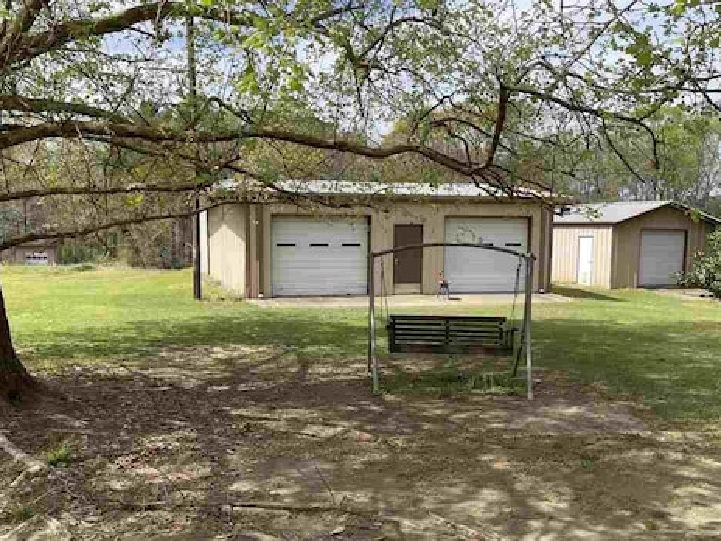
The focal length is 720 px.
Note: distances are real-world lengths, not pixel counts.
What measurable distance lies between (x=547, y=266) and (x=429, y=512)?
52.0 feet

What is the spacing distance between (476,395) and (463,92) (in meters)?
3.07

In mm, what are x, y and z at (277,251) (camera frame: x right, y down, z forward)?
(-2011, -461, 17461)

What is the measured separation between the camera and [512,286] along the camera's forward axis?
19392mm

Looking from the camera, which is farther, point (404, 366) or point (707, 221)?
point (707, 221)

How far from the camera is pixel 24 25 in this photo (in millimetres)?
4698

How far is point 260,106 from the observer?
6.31 m

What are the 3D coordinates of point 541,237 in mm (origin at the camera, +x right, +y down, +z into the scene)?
(4743, -864, 19147)

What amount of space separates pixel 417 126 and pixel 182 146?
1923 millimetres

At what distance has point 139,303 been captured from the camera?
16578mm

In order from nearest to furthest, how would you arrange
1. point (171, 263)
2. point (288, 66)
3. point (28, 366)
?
point (288, 66) < point (28, 366) < point (171, 263)

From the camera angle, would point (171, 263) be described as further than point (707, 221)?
Yes

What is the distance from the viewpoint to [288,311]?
15.0 meters

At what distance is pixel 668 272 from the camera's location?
22.5 meters

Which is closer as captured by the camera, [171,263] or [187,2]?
[187,2]

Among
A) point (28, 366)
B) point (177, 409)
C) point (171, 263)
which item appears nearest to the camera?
point (177, 409)

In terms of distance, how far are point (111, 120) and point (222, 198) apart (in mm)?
1738

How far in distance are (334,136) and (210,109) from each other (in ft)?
3.63

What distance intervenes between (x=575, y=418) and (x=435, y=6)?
380 cm

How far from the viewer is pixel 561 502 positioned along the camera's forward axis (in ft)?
14.9

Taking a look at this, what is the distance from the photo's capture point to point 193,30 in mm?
6027

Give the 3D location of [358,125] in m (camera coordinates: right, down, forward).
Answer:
(-0.03, -1.47, 7.42)

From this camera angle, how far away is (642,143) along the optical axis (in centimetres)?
765
